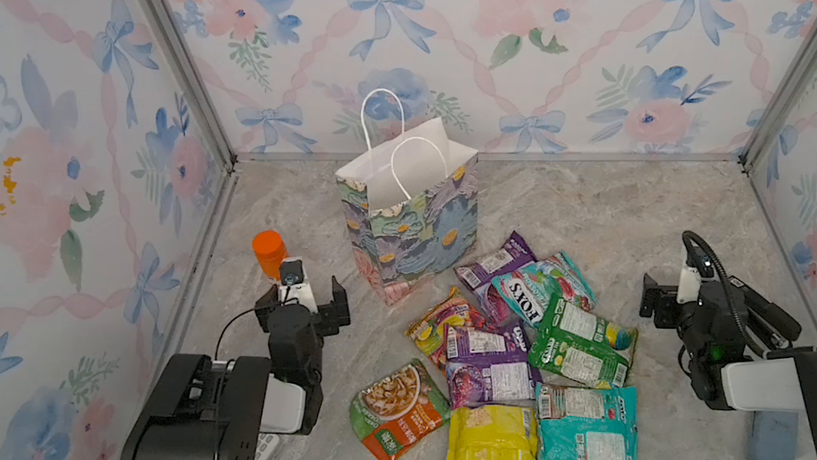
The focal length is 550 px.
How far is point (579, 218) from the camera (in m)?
1.12
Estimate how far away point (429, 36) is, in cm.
104.2
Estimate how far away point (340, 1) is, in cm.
98.7
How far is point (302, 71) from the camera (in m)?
1.10
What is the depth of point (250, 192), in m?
1.18
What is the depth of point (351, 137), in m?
1.23
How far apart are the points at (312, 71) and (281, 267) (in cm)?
47.5
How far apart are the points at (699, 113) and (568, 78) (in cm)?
30.9
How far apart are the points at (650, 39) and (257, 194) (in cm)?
85.7
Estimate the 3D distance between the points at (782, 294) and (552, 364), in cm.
47.4
